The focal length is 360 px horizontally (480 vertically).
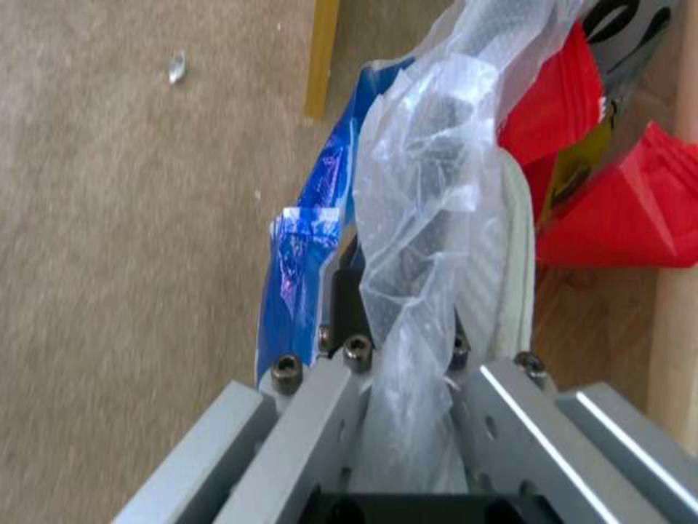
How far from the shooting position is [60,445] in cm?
30.9

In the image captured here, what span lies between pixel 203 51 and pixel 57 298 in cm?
28.2

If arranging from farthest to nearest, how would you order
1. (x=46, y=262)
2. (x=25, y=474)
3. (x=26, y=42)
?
(x=26, y=42), (x=46, y=262), (x=25, y=474)

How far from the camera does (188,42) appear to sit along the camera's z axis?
46.9 centimetres

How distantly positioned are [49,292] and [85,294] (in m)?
0.03

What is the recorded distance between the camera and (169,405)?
334 mm

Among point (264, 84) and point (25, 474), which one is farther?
point (264, 84)

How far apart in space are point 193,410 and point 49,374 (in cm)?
13.1

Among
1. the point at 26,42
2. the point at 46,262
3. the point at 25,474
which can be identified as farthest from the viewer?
the point at 26,42

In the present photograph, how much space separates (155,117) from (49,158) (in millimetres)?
112

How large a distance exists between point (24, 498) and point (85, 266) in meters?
0.16

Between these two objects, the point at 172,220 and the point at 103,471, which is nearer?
the point at 103,471

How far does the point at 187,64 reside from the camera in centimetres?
45.7

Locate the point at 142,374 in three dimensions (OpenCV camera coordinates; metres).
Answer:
(-0.197, 0.079, 0.337)

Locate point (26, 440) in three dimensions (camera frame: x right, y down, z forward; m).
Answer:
(-0.279, 0.115, 0.306)

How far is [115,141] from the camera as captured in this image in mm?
406

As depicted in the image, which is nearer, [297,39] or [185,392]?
[185,392]

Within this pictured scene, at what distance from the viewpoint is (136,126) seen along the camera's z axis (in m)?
0.42

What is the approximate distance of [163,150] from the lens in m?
0.41

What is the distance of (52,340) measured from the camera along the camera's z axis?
1.090 feet

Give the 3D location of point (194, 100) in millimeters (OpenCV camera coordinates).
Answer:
(-192, -152, 441)

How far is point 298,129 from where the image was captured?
0.46 m

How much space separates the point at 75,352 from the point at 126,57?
28.1 cm
